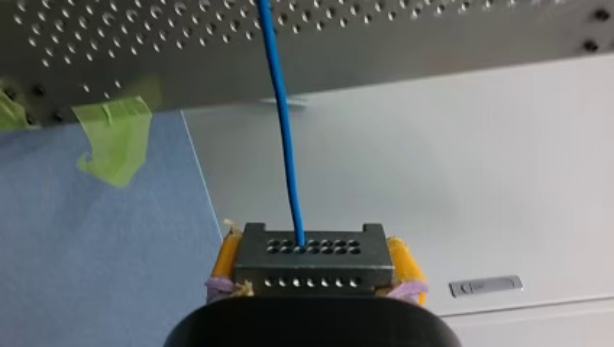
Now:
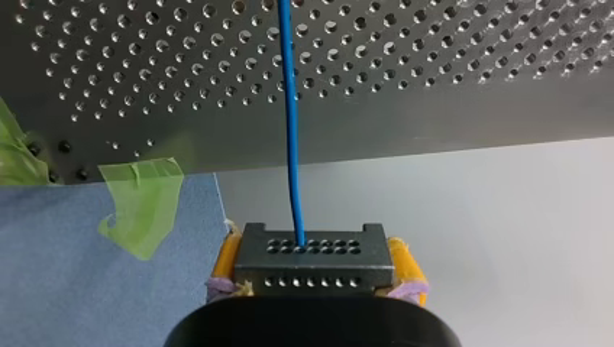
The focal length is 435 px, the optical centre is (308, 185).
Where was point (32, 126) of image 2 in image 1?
[6, 72]
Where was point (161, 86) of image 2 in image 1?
[124, 29]
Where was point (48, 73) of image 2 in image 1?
[17, 19]
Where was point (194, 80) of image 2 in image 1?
[154, 23]
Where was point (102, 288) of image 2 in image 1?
[86, 225]
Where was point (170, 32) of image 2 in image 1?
out of view
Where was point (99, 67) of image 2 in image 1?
[65, 13]
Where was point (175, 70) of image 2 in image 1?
[136, 14]
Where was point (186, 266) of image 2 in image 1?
[162, 203]
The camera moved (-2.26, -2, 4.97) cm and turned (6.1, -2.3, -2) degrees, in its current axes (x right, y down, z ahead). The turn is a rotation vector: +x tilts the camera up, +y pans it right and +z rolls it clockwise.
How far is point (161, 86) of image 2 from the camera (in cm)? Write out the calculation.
Same point in image 1: (124, 29)
Lens distortion: small
With the camera's turn undone = (124, 29) rotated by (-6.1, 2.3, 2) degrees = (154, 76)
Disparity in y = 76 - 86 = -10 px
Pixels from centre = 76 - 185 = -109 px
Depth = (focal length * move down - pixels from centre * move ahead) / disparity = (435 * (-2) - (-109) * 4.97) / (-10) = (-870 - (-541.73)) / (-10) = -328.27 / (-10) = 32.8 cm
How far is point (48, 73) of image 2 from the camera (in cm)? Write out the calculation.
Same point in image 1: (17, 19)
Lens distortion: small
With the camera's turn undone = (17, 19) rotated by (-6.1, 2.3, 2) degrees = (56, 64)
Disparity in y = 64 - 73 = -9 px, too small to triangulate
Estimated depth: about 32.8 cm
